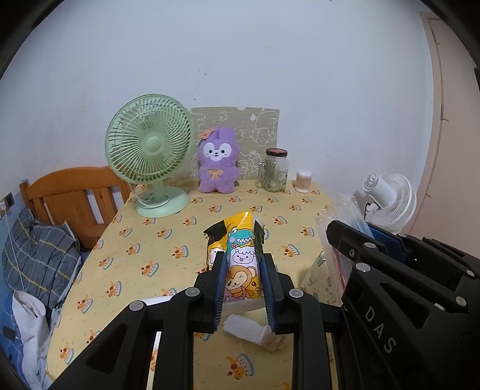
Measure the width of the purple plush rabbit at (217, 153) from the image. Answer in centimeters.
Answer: 11.8 cm
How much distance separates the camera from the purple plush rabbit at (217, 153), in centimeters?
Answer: 56.8 cm
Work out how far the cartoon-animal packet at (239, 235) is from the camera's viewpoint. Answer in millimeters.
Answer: 129 mm
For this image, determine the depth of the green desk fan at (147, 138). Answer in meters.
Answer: 0.333 m
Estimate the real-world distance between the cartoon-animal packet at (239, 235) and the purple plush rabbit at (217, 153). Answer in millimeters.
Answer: 487 mm
